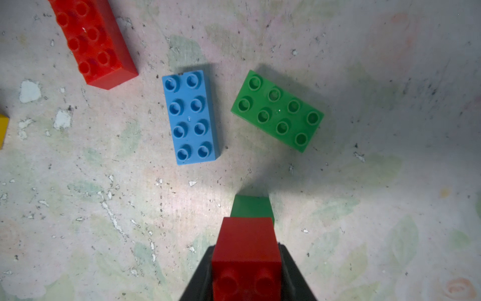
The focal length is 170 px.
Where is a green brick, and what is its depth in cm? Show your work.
Location: (266, 105)
Edge pixels: (240, 90), (314, 133)
Span in pixels = √((314 − 240)² + (133 − 90)²) = 86 px
True span ≈ 6.4 cm
Distance from the camera = focal length × true span / span in pixels = 170 × 6.4 / 86 = 12.7 cm
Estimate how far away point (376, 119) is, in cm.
14.2
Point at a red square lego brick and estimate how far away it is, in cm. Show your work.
Location: (246, 256)
Edge pixels: (212, 259), (280, 259)
Span in pixels = 280 − 212 = 68 px
True span ≈ 3.0 cm
Distance from the camera = focal length × true span / span in pixels = 170 × 3.0 / 68 = 7.5 cm
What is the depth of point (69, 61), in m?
0.15
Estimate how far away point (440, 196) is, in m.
0.15
